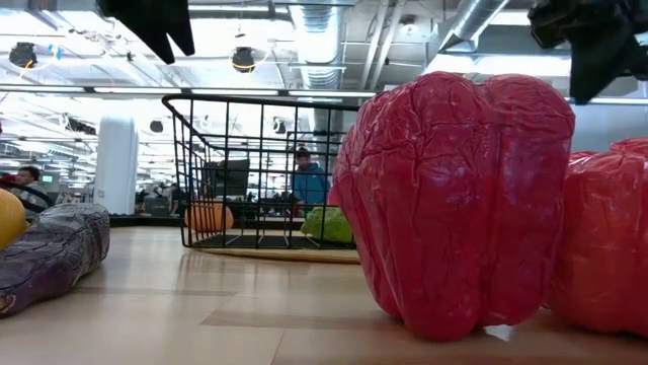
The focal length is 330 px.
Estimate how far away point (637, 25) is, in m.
0.36
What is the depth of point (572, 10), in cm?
37.4
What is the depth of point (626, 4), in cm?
32.9
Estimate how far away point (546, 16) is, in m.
0.40
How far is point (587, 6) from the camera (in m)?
0.34
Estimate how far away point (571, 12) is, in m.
0.38
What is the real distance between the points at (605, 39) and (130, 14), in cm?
52.1
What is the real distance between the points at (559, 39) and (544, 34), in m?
0.02
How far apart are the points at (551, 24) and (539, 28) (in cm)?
1.3
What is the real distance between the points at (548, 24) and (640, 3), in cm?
8.6
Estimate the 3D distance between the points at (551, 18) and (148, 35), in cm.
48.8
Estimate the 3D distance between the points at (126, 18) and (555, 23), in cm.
51.5
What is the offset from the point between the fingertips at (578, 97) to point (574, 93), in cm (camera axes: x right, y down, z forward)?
-1.0, -0.2, -0.8
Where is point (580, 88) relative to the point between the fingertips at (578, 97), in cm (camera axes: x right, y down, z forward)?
-0.8, -0.7, -1.3
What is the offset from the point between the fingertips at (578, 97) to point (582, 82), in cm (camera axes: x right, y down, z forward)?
-0.6, -1.3, -1.4
